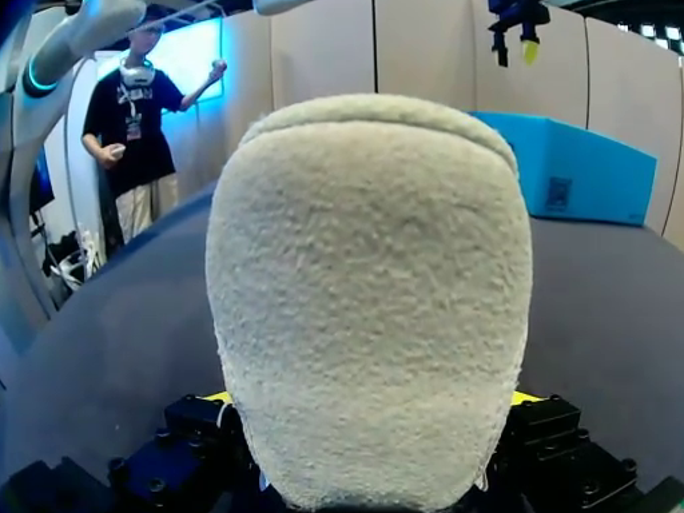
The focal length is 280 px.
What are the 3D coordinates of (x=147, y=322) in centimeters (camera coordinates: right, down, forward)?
(-16.8, 5.1, 19.4)

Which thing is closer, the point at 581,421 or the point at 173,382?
the point at 581,421

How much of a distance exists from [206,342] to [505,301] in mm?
183

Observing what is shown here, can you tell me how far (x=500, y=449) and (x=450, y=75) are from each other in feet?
6.034

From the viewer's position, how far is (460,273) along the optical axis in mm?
45

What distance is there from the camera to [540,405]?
59 mm

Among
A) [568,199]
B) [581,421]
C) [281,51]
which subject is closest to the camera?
[581,421]

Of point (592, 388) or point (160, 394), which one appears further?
point (160, 394)

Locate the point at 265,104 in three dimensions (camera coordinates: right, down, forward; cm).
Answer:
(-55.5, -105.6, 170.9)

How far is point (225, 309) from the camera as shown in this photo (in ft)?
0.179

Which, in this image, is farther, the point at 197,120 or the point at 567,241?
the point at 197,120

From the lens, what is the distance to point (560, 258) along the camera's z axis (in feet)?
0.735

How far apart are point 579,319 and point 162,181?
150.3 cm

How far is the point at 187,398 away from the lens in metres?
0.072

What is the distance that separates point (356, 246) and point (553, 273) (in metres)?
0.246

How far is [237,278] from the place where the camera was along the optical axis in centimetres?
5.2

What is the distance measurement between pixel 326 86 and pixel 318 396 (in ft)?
5.816

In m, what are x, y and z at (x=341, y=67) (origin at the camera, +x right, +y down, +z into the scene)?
(-0.037, -1.103, 1.373)

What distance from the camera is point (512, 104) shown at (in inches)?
53.41

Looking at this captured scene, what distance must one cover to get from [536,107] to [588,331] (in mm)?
1861

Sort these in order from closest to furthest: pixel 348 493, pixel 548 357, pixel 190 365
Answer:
pixel 348 493 → pixel 548 357 → pixel 190 365

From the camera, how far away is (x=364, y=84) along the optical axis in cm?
137.3

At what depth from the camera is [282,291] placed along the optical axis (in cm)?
4.9
